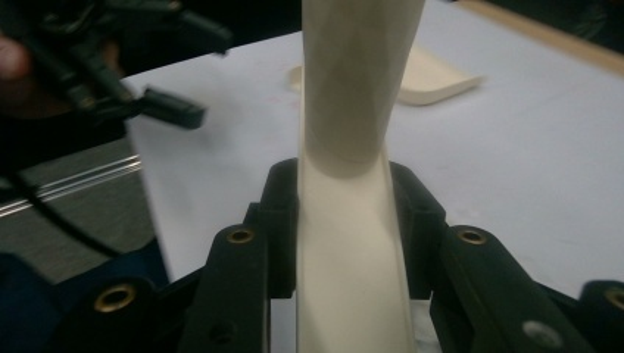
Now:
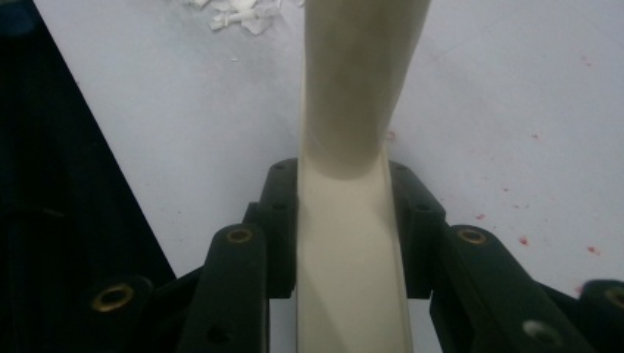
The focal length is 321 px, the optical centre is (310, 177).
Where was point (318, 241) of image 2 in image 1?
moved
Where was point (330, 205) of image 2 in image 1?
moved
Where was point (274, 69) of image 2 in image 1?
out of view
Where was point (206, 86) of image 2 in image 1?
out of view
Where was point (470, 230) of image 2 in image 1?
on the gripper
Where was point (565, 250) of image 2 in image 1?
out of view
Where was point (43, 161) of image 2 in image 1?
out of view
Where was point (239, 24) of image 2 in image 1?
out of view
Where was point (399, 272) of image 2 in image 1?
moved
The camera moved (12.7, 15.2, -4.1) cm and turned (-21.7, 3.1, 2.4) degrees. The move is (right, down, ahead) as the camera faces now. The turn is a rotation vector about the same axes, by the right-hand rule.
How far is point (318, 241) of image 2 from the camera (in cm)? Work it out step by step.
In image 1: it moved, so can't triangulate
Depth by eye ≈ 8.5 cm
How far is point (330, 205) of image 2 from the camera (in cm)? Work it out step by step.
In image 1: it moved, so can't triangulate
Depth by eye ≈ 9.1 cm
